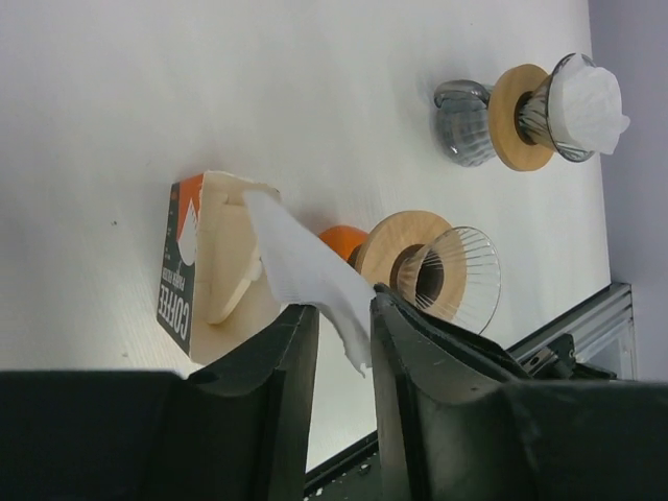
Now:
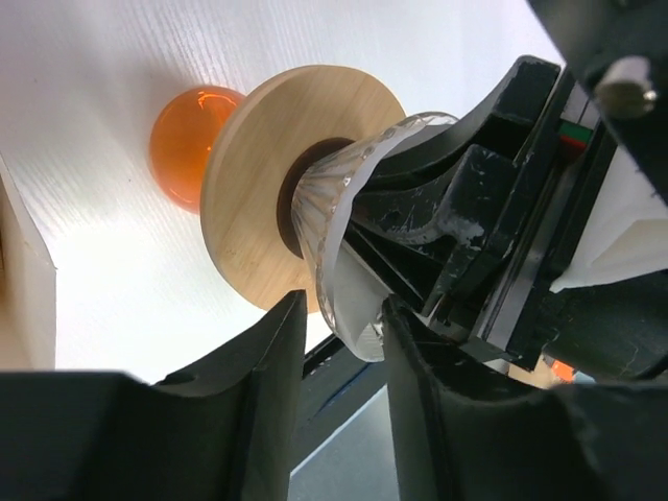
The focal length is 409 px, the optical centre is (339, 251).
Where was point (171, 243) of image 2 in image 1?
hidden
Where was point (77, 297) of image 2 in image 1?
hidden
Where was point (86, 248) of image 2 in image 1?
hidden
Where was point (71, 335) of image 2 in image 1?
hidden
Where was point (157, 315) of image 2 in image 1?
hidden
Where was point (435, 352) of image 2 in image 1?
on the gripper
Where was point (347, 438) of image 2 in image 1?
out of view
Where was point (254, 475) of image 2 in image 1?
on the gripper
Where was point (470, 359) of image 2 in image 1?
on the gripper
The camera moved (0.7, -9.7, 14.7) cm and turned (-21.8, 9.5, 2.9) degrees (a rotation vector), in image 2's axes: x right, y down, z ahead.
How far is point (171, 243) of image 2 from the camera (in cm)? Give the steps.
In image 1: hidden, so can't triangulate
Estimated depth ~ 29.7 cm
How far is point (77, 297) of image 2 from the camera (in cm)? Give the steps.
In image 1: hidden, so can't triangulate
Estimated depth ~ 26.9 cm
